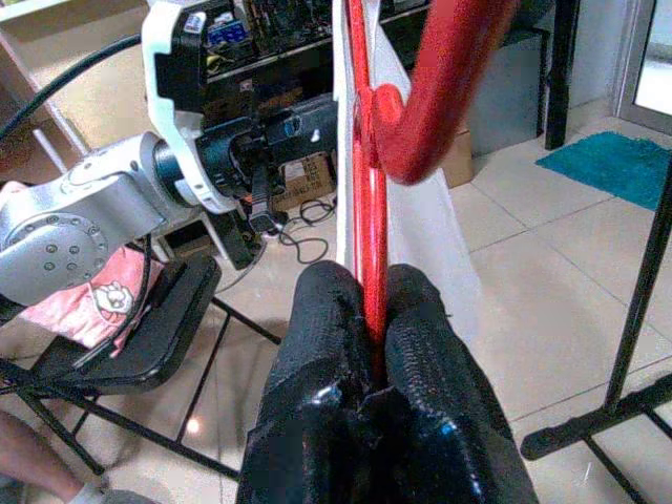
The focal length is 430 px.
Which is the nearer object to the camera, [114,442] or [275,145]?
[275,145]

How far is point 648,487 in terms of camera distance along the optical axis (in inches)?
29.78

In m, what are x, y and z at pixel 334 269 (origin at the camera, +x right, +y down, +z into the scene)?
(-0.001, 0.004, 0.088)

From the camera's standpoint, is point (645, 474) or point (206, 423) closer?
point (645, 474)

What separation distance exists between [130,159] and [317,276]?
21.3cm

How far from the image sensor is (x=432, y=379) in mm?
61

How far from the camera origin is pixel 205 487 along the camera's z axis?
1023 millimetres

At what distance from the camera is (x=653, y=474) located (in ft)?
2.518

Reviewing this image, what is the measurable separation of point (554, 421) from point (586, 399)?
0.278 ft

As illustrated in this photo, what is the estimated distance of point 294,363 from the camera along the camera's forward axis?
0.212ft

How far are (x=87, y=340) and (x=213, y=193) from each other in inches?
31.92

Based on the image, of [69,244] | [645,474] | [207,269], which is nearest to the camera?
[69,244]

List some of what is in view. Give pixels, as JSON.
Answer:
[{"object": "red hanger", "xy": [362, 190]}]

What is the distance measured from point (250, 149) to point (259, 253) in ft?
5.017

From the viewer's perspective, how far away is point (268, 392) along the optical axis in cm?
6.4

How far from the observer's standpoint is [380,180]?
0.253 feet

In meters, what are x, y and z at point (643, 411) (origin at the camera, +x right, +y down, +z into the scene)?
(0.612, 0.327, 0.844)

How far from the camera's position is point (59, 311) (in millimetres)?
855
